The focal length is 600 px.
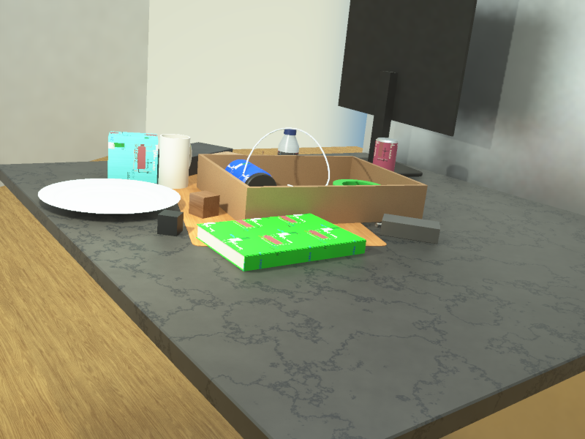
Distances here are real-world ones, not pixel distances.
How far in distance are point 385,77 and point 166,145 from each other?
2.363 ft

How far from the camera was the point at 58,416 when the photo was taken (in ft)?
5.951

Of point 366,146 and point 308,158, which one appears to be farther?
point 366,146

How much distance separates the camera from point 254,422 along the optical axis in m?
0.538

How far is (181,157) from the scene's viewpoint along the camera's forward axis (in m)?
1.293

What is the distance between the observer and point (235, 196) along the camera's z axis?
112.1 cm

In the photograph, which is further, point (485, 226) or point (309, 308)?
point (485, 226)

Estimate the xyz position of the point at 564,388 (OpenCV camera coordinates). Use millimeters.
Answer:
(696, 434, 1533)

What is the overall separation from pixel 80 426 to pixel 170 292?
121.4 centimetres

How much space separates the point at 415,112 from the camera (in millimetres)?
1620

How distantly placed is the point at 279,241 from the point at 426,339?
0.313 metres

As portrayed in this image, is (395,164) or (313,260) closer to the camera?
(313,260)

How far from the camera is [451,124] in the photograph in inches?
58.73

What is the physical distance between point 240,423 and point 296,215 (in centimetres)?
58.9

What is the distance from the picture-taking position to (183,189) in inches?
51.39

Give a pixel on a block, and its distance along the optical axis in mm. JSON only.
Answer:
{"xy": [410, 228], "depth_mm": 1111}

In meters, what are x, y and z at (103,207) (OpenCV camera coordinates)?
(-0.350, -0.022, 1.107)

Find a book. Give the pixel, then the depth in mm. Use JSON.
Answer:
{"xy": [278, 241], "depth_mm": 954}

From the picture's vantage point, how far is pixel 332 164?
146.7 centimetres

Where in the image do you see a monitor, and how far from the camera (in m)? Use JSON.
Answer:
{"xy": [406, 64], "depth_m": 1.652}
